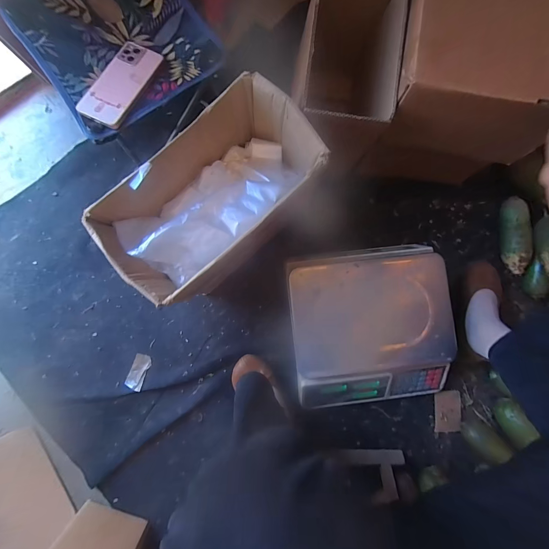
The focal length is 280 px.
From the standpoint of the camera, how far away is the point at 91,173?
25.76 inches

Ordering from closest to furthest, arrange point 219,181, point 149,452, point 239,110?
point 239,110, point 219,181, point 149,452

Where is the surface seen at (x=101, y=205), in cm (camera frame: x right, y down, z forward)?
(-25.9, -10.3, 41.6)

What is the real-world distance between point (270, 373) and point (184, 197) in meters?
0.415

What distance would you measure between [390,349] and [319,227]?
31.1 centimetres

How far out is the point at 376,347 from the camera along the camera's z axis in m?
0.565

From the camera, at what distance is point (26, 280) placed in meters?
0.633

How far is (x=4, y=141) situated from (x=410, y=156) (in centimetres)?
94.0

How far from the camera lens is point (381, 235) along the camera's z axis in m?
0.677

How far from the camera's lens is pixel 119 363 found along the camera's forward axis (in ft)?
2.073

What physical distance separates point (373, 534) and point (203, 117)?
2.808 feet

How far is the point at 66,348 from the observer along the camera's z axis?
623 mm

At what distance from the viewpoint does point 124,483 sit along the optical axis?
0.622 m

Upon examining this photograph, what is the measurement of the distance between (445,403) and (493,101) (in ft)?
2.000

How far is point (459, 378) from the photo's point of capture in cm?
66.0

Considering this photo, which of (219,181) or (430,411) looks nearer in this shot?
(219,181)

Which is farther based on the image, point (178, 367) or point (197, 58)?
point (178, 367)

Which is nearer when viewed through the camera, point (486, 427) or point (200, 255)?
point (200, 255)

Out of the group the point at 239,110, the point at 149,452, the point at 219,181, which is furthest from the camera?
the point at 149,452

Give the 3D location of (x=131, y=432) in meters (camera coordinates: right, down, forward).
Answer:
(-0.318, 0.350, 0.617)

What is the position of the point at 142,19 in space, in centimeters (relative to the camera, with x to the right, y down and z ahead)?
(-23.3, -45.0, 48.9)

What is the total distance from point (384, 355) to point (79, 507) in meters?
0.728

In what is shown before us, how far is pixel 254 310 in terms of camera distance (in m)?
0.653
